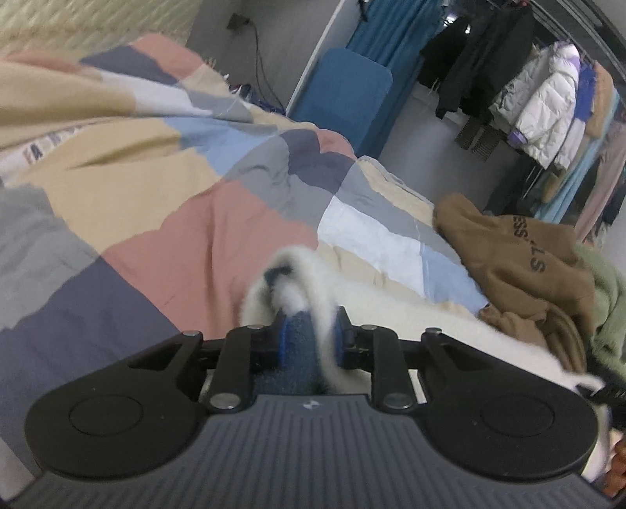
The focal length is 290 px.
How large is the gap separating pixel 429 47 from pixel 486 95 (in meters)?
0.675

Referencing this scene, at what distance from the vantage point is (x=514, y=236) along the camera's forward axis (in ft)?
1.776

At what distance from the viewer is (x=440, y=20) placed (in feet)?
4.495

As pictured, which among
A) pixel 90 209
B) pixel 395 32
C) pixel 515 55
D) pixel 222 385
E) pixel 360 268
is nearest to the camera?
pixel 222 385

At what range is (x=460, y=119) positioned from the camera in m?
1.944

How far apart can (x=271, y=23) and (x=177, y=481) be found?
1.615 metres

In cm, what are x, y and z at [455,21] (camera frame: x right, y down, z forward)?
(89.4, -141.3, 126.5)

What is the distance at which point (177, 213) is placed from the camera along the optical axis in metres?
0.302

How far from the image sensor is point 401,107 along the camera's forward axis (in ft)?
6.506

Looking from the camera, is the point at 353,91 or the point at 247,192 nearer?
the point at 247,192

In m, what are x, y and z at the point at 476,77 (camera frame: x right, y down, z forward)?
(0.763, -0.792, 1.046)

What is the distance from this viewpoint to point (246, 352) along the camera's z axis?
84mm

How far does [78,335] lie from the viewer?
144 millimetres

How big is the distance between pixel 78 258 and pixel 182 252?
104mm

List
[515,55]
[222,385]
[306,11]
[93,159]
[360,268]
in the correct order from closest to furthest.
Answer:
[222,385]
[93,159]
[360,268]
[515,55]
[306,11]

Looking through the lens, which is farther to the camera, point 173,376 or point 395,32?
point 395,32

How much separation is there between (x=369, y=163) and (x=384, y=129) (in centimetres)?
151.2

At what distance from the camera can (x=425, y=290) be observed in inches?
16.42

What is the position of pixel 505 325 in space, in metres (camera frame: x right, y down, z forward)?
(0.305, 0.125, 0.381)

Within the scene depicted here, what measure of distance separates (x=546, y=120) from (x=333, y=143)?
45.42 inches

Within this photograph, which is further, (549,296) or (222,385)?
(549,296)

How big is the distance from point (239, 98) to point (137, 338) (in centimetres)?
65.4

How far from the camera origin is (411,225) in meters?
0.606
